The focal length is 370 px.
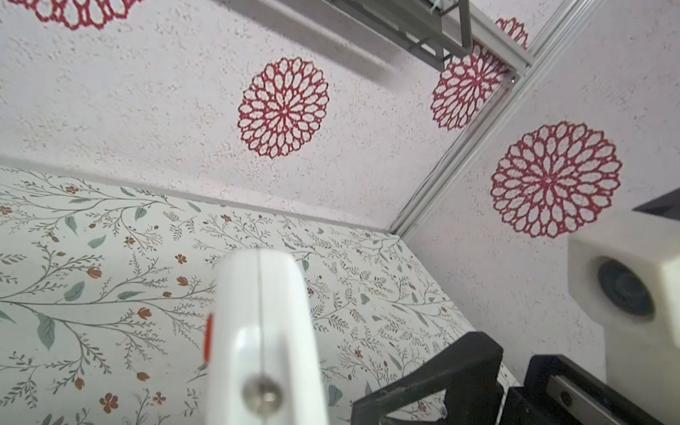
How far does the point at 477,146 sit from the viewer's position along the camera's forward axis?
3.035 ft

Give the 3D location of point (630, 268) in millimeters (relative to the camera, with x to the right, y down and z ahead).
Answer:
(82, 16, 128)

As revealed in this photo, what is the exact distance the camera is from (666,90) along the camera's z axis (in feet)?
2.40

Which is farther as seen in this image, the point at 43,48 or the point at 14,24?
the point at 43,48

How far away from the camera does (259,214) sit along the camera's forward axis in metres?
0.68

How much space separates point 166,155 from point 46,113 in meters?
0.18

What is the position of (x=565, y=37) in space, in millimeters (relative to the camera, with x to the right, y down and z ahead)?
(402, -298, 830)

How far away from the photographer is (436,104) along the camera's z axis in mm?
836

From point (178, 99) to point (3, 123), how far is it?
0.24m

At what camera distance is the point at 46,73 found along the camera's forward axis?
16.82 inches

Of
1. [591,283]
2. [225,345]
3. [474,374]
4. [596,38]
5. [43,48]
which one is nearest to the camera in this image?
[225,345]

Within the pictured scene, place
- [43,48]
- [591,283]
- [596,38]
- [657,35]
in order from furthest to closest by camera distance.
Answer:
[596,38] > [657,35] > [43,48] > [591,283]

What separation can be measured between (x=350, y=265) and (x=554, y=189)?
1.359ft

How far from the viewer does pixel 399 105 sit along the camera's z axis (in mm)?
787

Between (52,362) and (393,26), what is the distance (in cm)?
55.5

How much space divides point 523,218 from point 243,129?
1.919 ft

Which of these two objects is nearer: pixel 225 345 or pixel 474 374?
pixel 225 345

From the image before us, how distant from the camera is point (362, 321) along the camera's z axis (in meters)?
0.61

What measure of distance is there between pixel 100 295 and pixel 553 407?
39.5 centimetres

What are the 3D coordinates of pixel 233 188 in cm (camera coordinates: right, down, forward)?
(-20.9, -4.2, 68.9)

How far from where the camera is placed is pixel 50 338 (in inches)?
11.47

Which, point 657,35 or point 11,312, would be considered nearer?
point 11,312

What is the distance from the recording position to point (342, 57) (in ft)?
2.15
